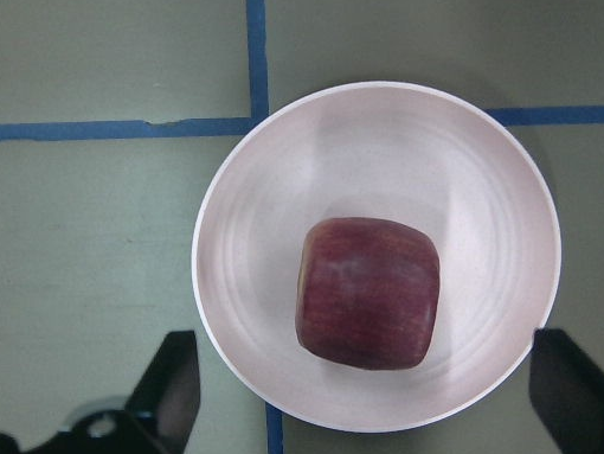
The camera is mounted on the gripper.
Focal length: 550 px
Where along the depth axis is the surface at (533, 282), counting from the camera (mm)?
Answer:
301 millimetres
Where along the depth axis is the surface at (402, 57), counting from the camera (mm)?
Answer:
290 millimetres
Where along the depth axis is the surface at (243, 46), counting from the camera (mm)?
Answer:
291 millimetres
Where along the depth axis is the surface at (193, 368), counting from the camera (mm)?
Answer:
141 millimetres
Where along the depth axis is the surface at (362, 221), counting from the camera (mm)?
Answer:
268 millimetres
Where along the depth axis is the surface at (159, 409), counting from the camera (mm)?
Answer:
114 millimetres
